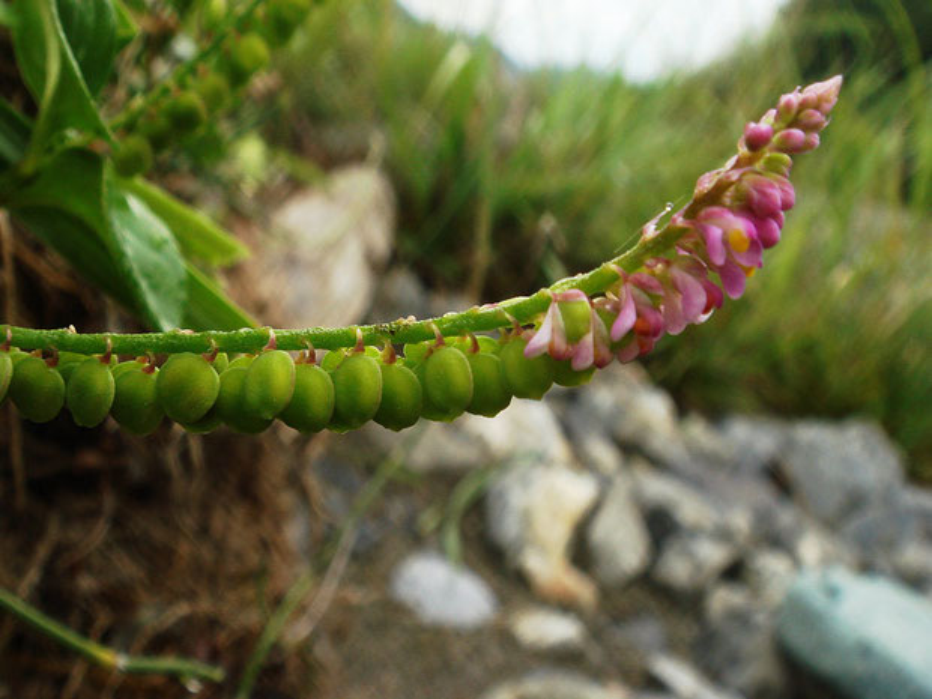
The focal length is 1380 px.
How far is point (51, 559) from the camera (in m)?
0.13
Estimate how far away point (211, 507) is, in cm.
15.0
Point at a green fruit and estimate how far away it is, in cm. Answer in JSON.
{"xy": [355, 393], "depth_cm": 8.5}
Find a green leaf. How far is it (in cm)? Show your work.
Position in the image: (146, 256)
Opposite edges: (108, 170), (178, 326)
Apparent span = √((178 − 108)² + (326 − 170)²) = 171 px
Real span ≈ 1.3 cm
Depth = focal length × real span ÷ apparent span = 1380 × 1.3 ÷ 171 = 10.5 cm
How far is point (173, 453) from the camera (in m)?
0.14
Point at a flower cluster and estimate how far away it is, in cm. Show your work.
Position in the image: (696, 250)
Opposite edges: (573, 367), (841, 84)
Apparent span = √((841 − 573)² + (367 − 84)²) = 390 px
Real span ≈ 2.4 cm
Depth = focal length × real span ÷ apparent span = 1380 × 2.4 ÷ 390 = 8.5 cm
